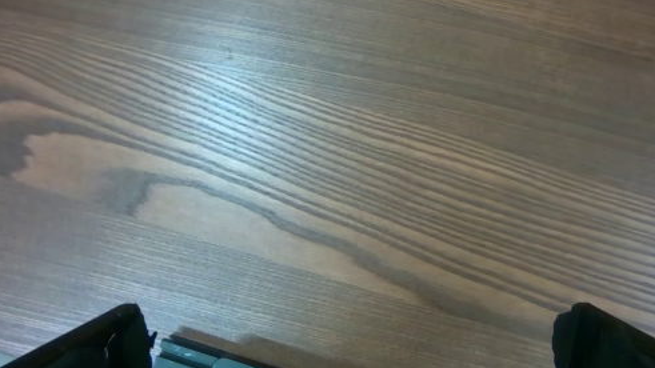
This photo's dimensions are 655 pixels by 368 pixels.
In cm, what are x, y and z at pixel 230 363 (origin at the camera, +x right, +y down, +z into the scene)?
(-7.7, 14.3, 35.3)

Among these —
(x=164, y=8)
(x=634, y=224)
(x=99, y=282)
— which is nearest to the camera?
(x=634, y=224)

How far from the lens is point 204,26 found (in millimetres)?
410

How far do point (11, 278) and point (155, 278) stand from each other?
12.9 centimetres

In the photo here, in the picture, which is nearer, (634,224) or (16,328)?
(634,224)

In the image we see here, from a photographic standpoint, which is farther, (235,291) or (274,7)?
(274,7)

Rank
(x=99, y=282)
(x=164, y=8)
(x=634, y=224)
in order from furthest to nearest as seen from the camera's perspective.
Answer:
(x=164, y=8) → (x=99, y=282) → (x=634, y=224)

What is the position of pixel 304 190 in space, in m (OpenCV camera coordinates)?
(-0.019, 0.005, 0.380)

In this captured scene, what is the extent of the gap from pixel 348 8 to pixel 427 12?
0.073 metres

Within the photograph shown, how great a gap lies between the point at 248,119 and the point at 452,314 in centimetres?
24.4

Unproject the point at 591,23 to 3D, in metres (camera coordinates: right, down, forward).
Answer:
(0.242, -0.147, 0.374)

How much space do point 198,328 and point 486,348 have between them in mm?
240

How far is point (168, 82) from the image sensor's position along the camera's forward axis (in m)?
0.406

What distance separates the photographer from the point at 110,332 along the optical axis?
0.283 ft

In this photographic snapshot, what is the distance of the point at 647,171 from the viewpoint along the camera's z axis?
1.157 ft

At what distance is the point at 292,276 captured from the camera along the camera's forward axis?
372mm

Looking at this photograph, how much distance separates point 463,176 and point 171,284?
26.7 cm

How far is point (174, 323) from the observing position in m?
0.377

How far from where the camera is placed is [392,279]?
363 mm

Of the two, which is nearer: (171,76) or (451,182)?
(451,182)

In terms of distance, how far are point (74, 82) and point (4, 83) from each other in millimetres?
67

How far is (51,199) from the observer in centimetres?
40.3

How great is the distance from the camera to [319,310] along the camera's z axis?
0.366 m
